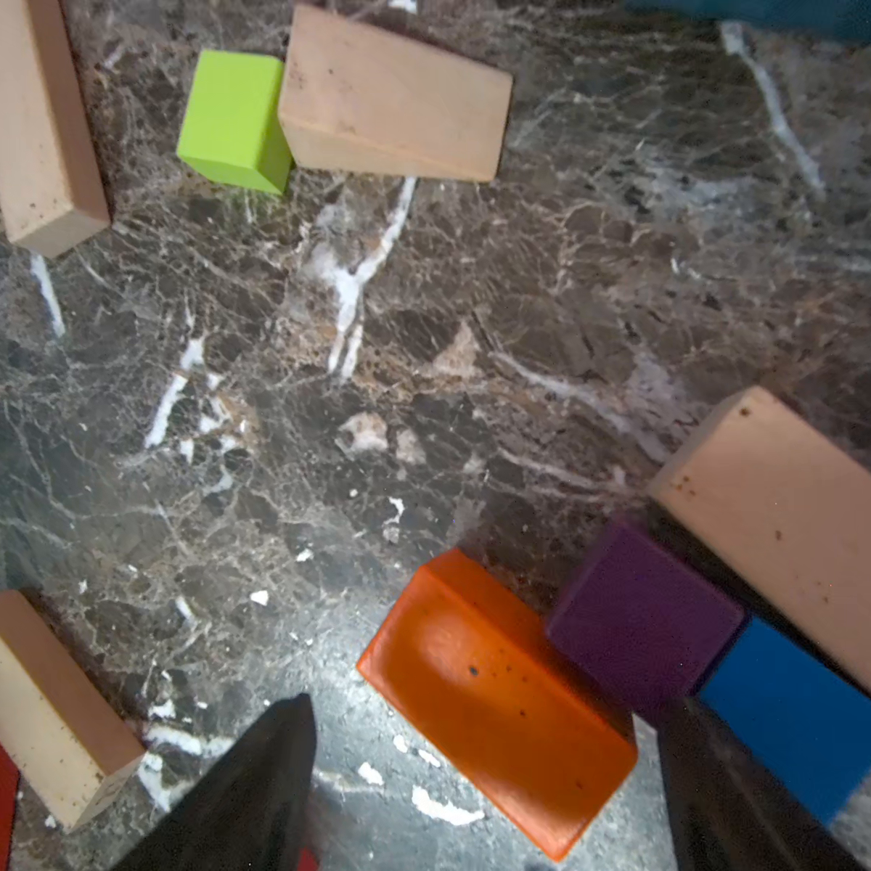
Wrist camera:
If the orange wooden bar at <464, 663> and the purple cube at <642, 624> traded places in a tray, with the purple cube at <642, 624> moving to where the orange wooden bar is, which way in the image would the purple cube at <642, 624> move, left or right?
left
If x increases rightward in the image, is the image x of the purple cube at <642, 624> minus the image x of the orange wooden bar positive or negative?
positive
